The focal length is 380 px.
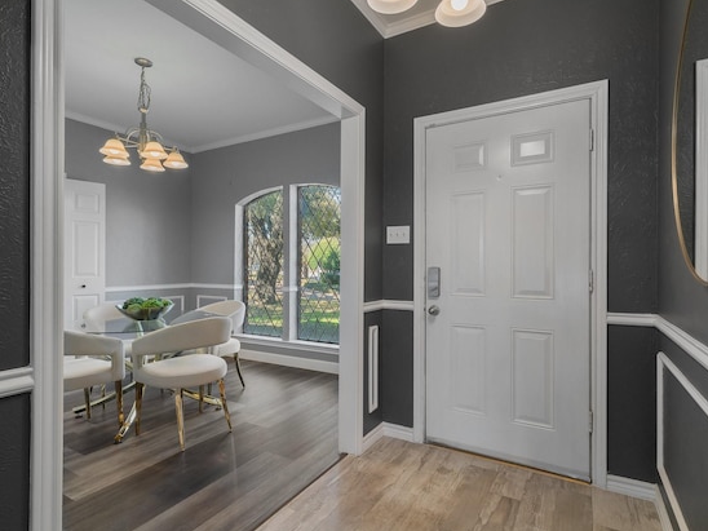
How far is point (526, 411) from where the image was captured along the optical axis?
6.98ft

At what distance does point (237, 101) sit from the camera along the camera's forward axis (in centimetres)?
371

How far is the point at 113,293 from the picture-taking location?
450 centimetres

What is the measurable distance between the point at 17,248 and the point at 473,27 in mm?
2501

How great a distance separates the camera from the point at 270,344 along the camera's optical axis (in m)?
4.60

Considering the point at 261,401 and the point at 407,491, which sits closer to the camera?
the point at 407,491

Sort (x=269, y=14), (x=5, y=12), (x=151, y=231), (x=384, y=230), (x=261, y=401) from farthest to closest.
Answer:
(x=151, y=231)
(x=261, y=401)
(x=384, y=230)
(x=269, y=14)
(x=5, y=12)

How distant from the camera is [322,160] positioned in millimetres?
4223

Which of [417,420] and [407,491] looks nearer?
[407,491]

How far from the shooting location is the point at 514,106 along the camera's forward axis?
214cm

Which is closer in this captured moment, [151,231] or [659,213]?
[659,213]

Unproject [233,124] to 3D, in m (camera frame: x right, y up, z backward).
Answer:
(-1.39, 1.63, -4.38)

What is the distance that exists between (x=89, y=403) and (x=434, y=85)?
3.37 meters

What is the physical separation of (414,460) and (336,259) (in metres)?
2.47

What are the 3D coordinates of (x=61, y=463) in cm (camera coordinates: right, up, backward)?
(-78, -53, -102)

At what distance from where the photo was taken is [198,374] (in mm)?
2460

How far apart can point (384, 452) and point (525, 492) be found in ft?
2.65

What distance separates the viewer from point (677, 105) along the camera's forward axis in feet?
4.51

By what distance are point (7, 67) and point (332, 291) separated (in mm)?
3532

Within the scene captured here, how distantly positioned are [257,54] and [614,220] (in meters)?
1.91

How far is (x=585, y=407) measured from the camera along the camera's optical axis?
197cm

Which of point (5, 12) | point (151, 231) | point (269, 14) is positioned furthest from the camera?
point (151, 231)

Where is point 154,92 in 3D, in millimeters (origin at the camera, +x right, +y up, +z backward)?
(-1851, 1610, -3527)
